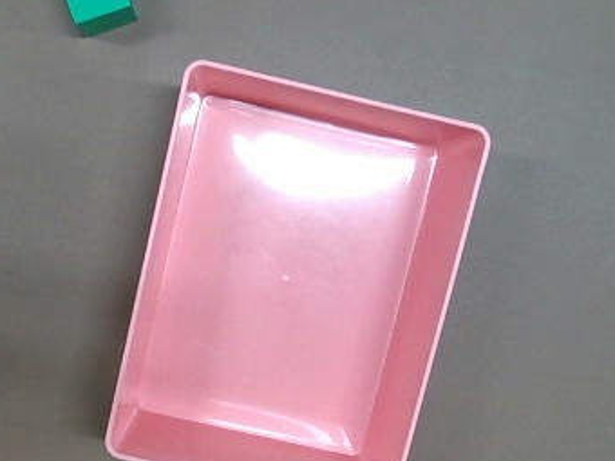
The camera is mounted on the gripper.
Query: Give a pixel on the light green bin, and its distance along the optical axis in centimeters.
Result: I can't spot any light green bin.
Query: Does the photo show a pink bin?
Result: yes
